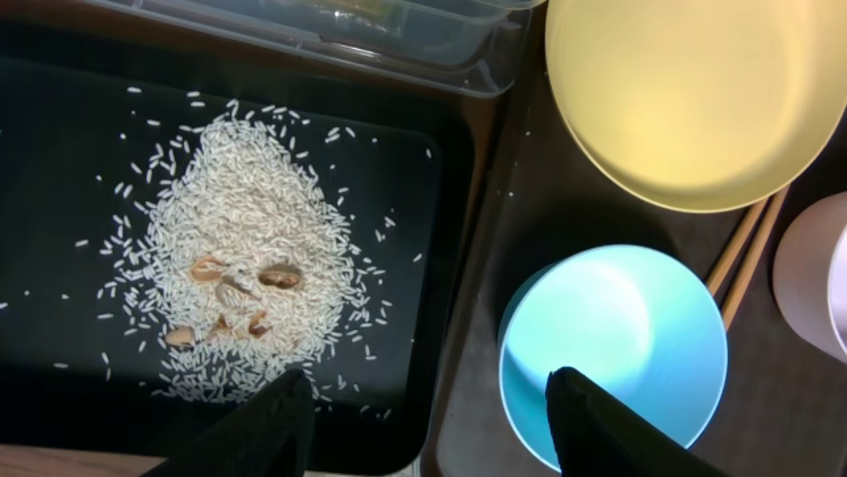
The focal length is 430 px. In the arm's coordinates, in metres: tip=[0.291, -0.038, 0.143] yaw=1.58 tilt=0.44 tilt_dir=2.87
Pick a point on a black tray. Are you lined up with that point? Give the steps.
Black tray: pixel (69, 73)
Spot straight below the gripper: (390, 290)
Offset right in the picture ~ -0.167 m
Offset up in the picture ~ 0.114 m
Picture right, in the arm's axes = (cos(yaw), sin(yaw)) = (cos(1.58), sin(1.58)) = (-0.009, 1.000)
Picture up, in the arm's axes = (-sin(yaw), cos(yaw)) = (-1.000, -0.009)
Move = offset right * picture right + offset up * picture up = -0.167 * (-0.009, 1.000) + 0.114 * (-1.000, -0.009) = (-0.112, -0.168) m
Target = tip + move = (0.291, -0.038) + (-0.112, -0.168) = (0.179, -0.206) m
Distance to move = sqrt((-0.112)**2 + (-0.168)**2) = 0.202 m
Lined up (within 0.02 m)? 0.202 >= 0.02, so no
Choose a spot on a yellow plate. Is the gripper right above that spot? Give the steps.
Yellow plate: pixel (698, 84)
Spot straight below the gripper: (390, 290)
Offset right in the picture ~ 0.182 m
Offset up in the picture ~ 0.122 m
Picture right, in the arm's axes = (cos(yaw), sin(yaw)) = (cos(1.58), sin(1.58)) = (-0.009, 1.000)
Picture up, in the arm's axes = (-sin(yaw), cos(yaw)) = (-1.000, -0.009)
Move = offset right * picture right + offset up * picture up = 0.182 * (-0.009, 1.000) + 0.122 * (-1.000, -0.009) = (-0.124, 0.181) m
Target = tip + move = (0.291, -0.038) + (-0.124, 0.181) = (0.167, 0.143) m
Distance to move = sqrt((-0.124)**2 + 0.181**2) = 0.219 m
Lined up (within 0.02 m)? 0.219 >= 0.02, so no
